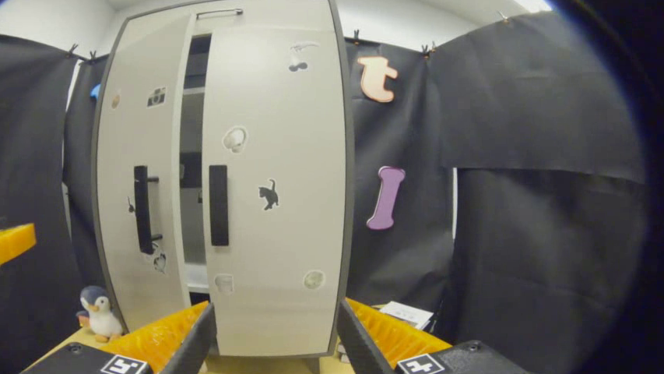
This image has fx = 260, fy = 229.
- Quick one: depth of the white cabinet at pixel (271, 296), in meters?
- It's 0.413 meters away.
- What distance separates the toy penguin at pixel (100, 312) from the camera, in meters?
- Around 0.365 meters.
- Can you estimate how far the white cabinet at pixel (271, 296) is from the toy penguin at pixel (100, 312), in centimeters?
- About 51.7 centimeters apart.
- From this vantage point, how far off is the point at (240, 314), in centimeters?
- Around 39.8 centimeters.
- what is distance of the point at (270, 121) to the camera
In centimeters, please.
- Around 40.2 centimeters.
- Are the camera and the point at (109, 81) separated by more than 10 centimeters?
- yes
